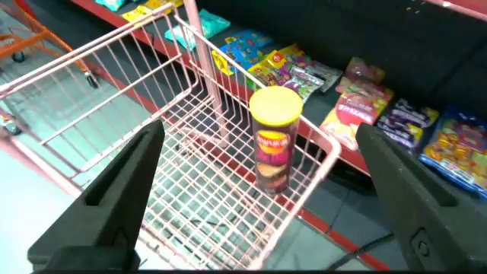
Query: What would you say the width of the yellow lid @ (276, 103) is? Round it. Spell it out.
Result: three inches
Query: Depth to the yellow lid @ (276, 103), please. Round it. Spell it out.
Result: thirteen inches
